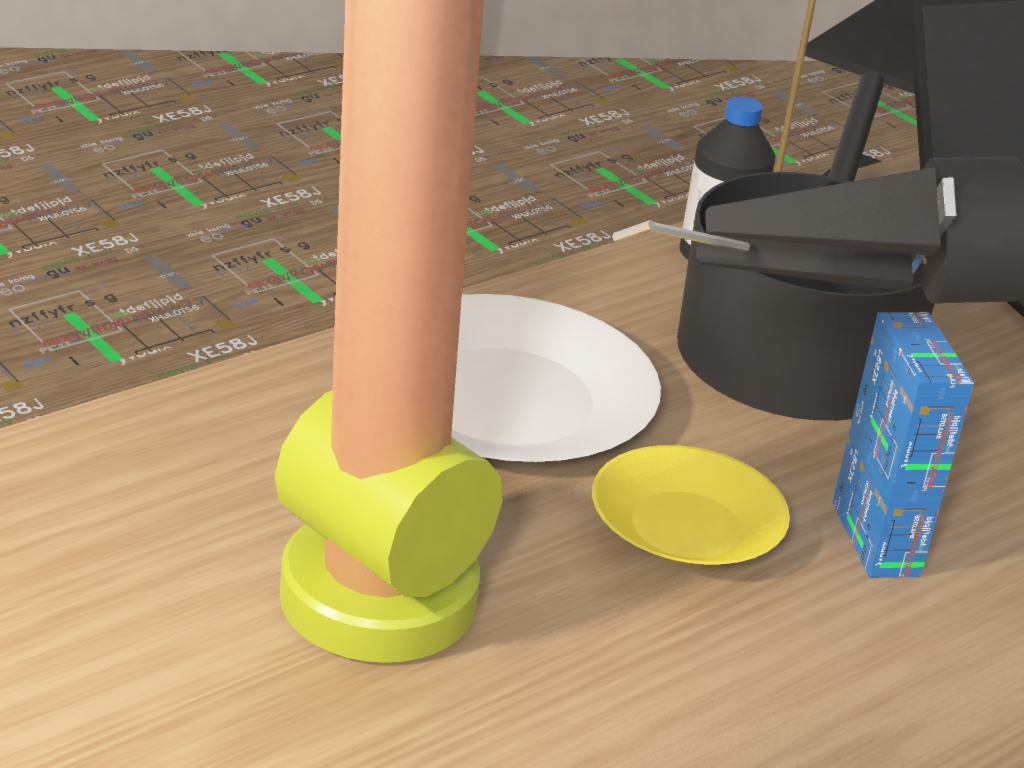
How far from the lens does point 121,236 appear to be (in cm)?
331.5

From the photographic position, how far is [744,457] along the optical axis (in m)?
1.54

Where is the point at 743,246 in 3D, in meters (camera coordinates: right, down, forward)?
(0.132, -0.078, 1.167)

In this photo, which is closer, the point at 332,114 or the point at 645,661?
the point at 645,661

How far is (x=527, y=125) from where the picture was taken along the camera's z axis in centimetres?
382.5

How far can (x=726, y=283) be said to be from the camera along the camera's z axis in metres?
1.57

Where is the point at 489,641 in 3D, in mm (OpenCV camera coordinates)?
(-15, 167, 1330)

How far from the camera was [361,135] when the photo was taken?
3.698ft

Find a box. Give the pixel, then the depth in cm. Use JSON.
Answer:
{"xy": [901, 443], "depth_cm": 137.3}

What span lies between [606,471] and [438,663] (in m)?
0.23

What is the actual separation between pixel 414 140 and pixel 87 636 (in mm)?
401

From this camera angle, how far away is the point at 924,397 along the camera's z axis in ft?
4.43

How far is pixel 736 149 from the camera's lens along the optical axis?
1727 millimetres

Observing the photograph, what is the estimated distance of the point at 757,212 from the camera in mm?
1112

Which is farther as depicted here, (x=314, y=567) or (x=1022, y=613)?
(x=1022, y=613)

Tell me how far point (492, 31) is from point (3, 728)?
2983 mm

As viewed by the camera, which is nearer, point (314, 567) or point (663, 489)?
point (314, 567)

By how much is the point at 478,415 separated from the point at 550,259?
187.9 cm
